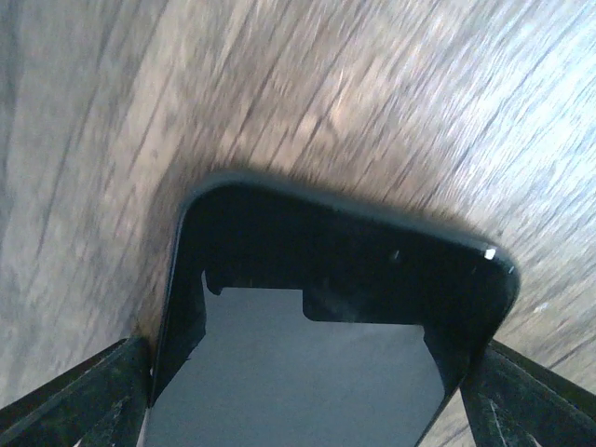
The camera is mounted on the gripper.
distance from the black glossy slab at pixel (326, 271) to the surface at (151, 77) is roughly 5.3 centimeters
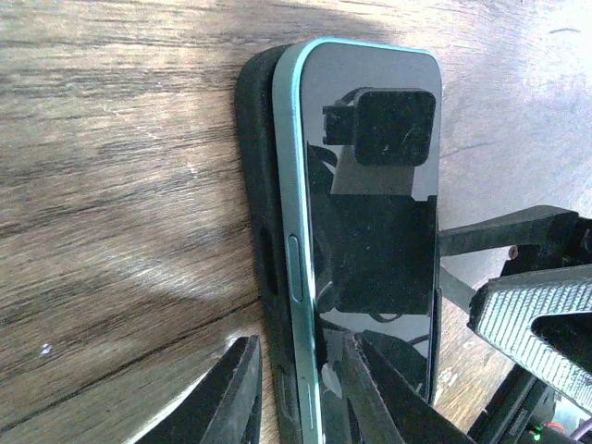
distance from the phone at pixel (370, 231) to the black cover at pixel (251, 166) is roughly 4.0 centimeters
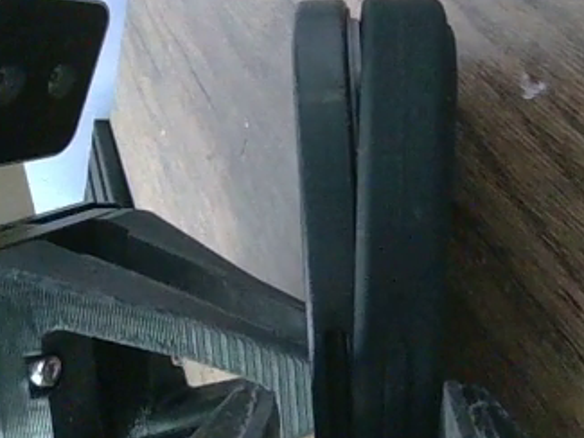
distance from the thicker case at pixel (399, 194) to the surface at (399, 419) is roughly 3.2 centimeters
